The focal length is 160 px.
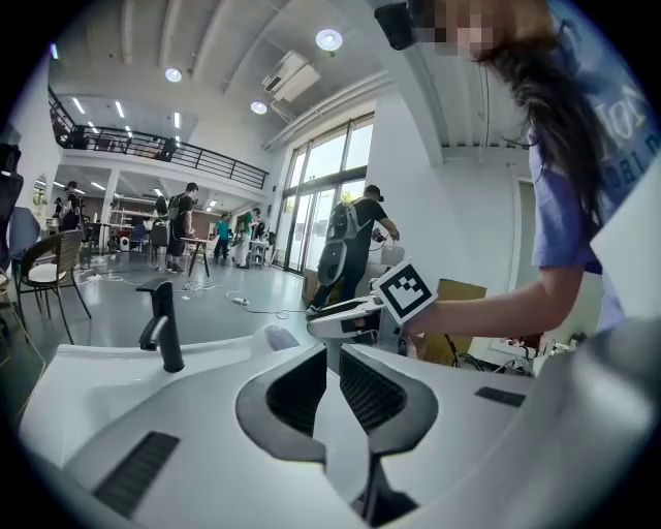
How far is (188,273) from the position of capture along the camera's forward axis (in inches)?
85.87

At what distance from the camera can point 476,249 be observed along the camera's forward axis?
157.9 centimetres

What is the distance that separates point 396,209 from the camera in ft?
7.573

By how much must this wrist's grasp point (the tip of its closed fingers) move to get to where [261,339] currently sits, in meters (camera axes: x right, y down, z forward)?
(-0.162, 0.102, 0.192)

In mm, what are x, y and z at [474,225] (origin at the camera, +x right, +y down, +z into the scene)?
(1832, -538, 1589)

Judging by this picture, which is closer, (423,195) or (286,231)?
(423,195)

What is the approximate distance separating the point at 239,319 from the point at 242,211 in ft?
20.899

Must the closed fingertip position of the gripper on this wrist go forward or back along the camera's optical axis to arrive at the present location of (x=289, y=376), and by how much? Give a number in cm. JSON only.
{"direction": "back", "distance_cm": 4.0}

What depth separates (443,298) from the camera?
1803mm

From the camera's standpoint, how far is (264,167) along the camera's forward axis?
17.135 ft

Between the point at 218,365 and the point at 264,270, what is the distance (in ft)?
14.030

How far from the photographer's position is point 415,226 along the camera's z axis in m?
2.114

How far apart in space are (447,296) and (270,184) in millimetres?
6150

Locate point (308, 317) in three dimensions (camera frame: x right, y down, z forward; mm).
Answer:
(-297, 600, 1787)

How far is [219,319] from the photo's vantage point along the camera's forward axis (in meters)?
1.231

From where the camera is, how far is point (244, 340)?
0.354 meters

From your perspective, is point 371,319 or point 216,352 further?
point 216,352

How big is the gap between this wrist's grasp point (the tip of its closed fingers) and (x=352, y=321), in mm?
110

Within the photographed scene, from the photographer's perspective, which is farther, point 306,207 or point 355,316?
point 306,207

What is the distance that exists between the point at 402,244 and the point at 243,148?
6286 mm

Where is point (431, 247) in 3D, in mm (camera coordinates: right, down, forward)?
(1365, -275, 1971)

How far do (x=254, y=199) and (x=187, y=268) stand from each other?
3.744 m

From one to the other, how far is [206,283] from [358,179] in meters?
3.431

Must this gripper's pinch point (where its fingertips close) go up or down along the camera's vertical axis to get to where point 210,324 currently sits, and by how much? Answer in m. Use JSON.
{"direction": "down", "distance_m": 0.451}

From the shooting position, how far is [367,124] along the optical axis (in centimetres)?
302.6

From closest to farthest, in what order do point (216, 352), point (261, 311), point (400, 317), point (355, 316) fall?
1. point (400, 317)
2. point (355, 316)
3. point (216, 352)
4. point (261, 311)

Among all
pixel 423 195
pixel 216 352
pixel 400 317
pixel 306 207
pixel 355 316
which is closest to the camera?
pixel 400 317
